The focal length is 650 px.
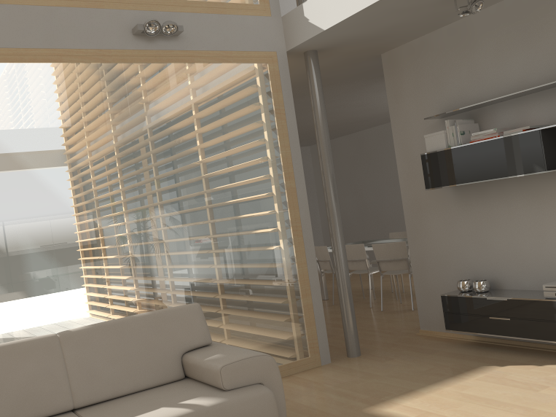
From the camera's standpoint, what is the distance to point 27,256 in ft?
14.4

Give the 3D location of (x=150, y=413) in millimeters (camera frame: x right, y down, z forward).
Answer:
(-643, 1036, 3274)

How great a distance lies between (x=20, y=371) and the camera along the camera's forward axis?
349 cm

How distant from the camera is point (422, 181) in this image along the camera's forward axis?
19.3 feet

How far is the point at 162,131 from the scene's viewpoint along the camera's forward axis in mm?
4932

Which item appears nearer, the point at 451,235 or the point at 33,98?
the point at 33,98

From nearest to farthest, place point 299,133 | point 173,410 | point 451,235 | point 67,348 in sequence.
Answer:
point 173,410
point 67,348
point 451,235
point 299,133

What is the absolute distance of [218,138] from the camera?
517cm

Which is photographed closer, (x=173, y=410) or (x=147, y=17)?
(x=173, y=410)

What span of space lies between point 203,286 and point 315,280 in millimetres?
1031

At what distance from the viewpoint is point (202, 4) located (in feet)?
17.0

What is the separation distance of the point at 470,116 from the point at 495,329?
1.74m

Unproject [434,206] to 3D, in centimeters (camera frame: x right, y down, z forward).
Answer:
(141, -2, 578)

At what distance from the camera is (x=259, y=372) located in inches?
141

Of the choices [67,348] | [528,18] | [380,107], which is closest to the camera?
[67,348]

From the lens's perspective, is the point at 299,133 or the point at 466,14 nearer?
the point at 466,14

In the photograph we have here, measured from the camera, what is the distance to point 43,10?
4.56 meters

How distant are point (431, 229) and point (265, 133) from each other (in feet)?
5.81

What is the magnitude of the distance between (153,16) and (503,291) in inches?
137

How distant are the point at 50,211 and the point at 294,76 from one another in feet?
10.0

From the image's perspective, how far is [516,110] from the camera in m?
4.92

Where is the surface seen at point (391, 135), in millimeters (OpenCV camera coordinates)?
(2086, -1329, 11806)

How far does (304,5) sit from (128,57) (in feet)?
4.86
